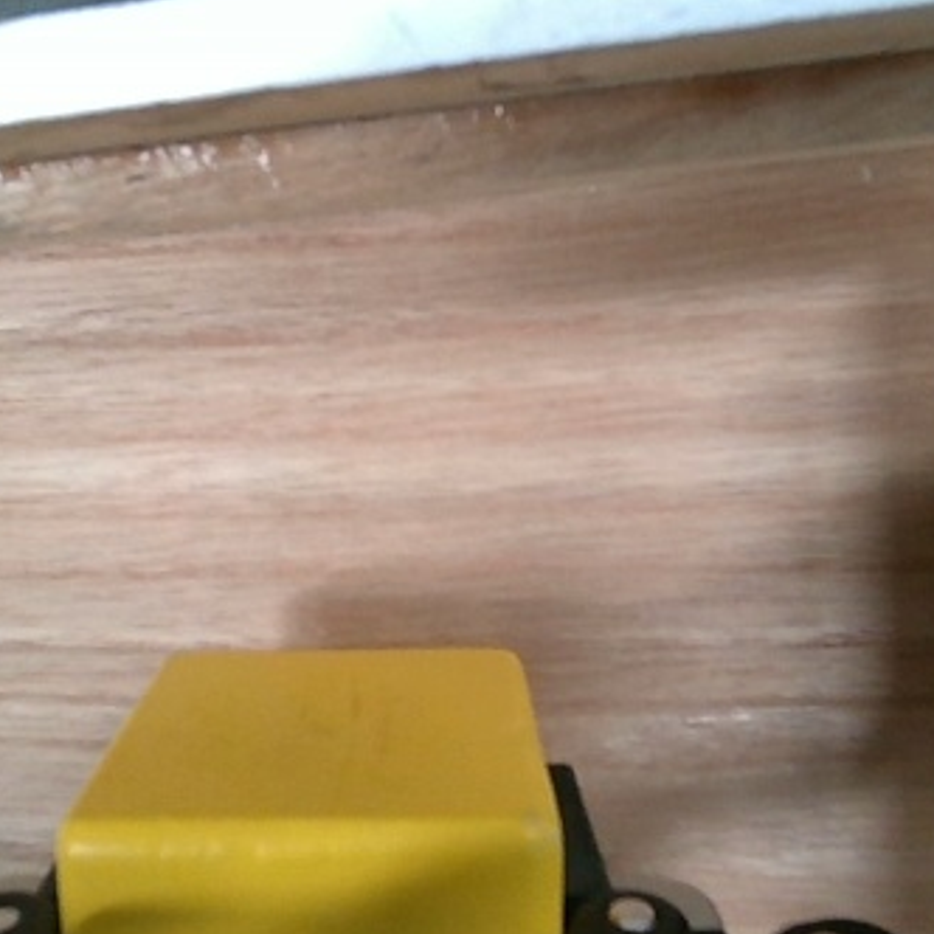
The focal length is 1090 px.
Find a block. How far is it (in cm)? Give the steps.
Location: (319, 873)
Opposite edges: (57, 886), (564, 886)
Apparent span = 564 - 57 = 507 px
True span ≈ 4.8 cm
Depth = focal length · true span / apparent span = 1090 · 4.8 / 507 = 10.3 cm
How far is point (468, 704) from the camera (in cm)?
13.1
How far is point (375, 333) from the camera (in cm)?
17.6
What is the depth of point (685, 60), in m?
0.112
